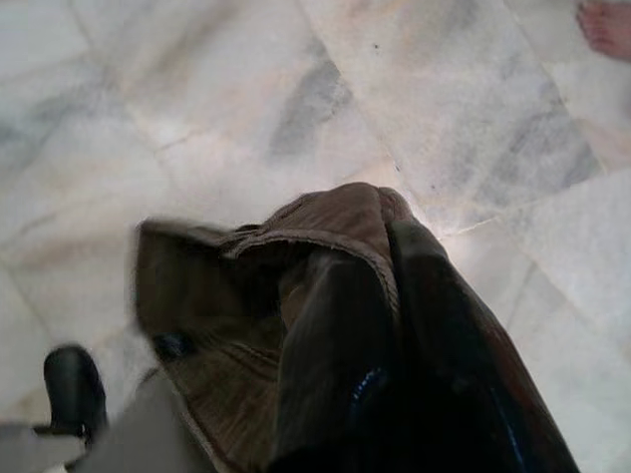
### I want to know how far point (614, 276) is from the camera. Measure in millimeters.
710 millimeters.

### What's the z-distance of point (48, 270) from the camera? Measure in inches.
23.4 inches.

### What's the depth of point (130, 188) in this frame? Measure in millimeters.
615 millimeters.

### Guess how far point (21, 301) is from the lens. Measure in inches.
23.2 inches.

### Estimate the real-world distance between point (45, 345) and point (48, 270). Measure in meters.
0.109 meters.

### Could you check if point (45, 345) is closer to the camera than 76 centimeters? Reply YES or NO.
YES.

